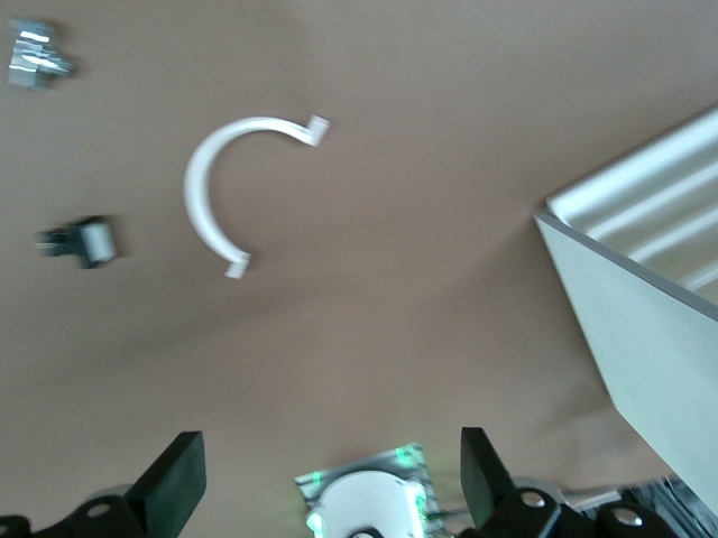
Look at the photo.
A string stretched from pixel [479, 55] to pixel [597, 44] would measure 12.7 centimeters.
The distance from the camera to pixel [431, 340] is 57.6 centimeters.
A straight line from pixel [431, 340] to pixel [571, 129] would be 30.3 centimeters long.
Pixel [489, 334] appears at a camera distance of 58.3 centimeters.
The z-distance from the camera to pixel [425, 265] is 53.2 centimeters.
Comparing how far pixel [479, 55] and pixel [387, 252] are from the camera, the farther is pixel [387, 252].
